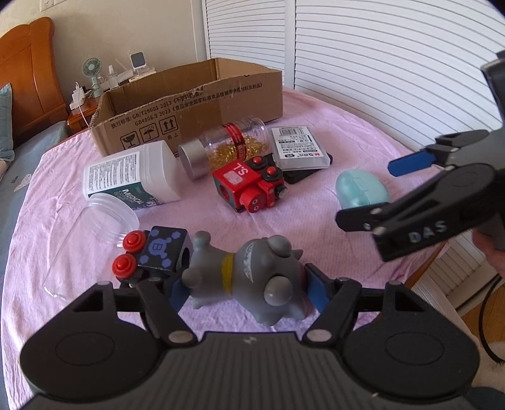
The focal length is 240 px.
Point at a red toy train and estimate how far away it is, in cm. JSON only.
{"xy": [251, 185], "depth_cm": 19.6}
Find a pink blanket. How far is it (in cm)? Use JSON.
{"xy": [304, 217], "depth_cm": 20.0}
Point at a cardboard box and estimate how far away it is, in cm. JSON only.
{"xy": [172, 104], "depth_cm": 23.5}
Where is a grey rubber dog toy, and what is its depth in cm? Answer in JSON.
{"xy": [264, 276], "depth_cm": 11.7}
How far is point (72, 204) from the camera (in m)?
0.232
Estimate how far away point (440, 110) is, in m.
0.330
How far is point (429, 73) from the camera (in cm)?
30.9
